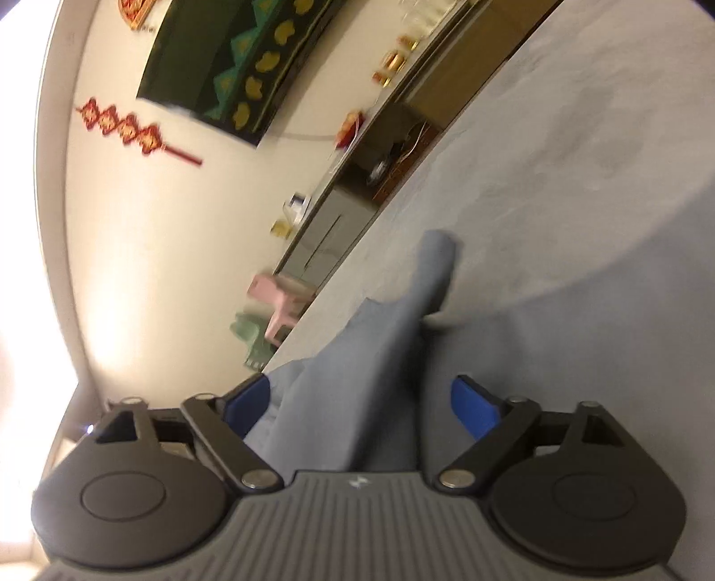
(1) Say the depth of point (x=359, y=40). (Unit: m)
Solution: Somewhere near 1.261 m.
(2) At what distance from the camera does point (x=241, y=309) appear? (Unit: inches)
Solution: It's roughly 105.4 in from the lens.
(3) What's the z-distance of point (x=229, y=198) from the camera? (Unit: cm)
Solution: Point (x=229, y=198) sits about 195.9 cm away.
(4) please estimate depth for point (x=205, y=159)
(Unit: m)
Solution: About 1.763 m.
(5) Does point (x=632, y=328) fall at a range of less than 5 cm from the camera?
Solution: No.
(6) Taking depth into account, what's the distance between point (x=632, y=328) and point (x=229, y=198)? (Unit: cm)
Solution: Straight line: 219.5 cm.
